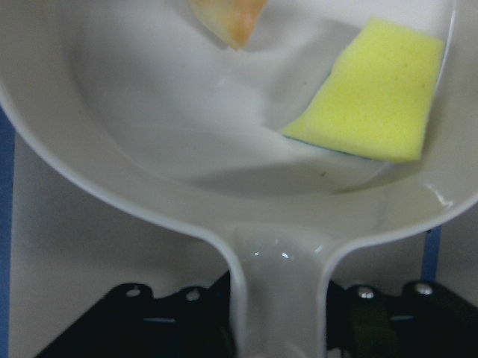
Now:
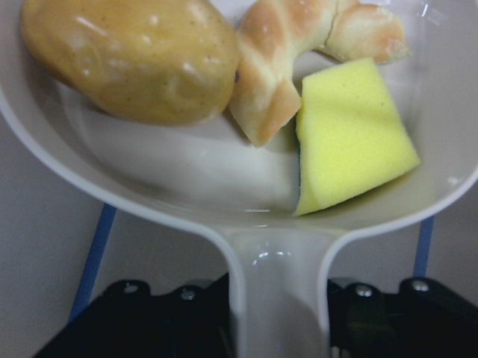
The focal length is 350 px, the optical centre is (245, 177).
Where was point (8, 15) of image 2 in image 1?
out of view
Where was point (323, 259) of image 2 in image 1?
moved
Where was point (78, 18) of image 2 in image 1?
out of view
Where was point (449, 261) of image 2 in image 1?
[459, 276]
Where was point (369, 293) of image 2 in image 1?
on the gripper
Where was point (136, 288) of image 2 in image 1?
on the gripper
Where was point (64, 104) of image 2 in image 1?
out of view
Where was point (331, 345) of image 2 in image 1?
on the gripper
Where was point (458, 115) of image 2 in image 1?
out of view
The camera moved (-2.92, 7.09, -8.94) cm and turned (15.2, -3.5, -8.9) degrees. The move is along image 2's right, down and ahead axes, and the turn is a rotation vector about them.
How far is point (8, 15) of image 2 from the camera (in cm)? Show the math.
Same point in image 1: out of view, so can't triangulate
Depth ≈ 14.0 cm
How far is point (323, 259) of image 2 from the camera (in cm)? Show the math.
Same point in image 1: it moved, so can't triangulate
Depth ≈ 11.5 cm
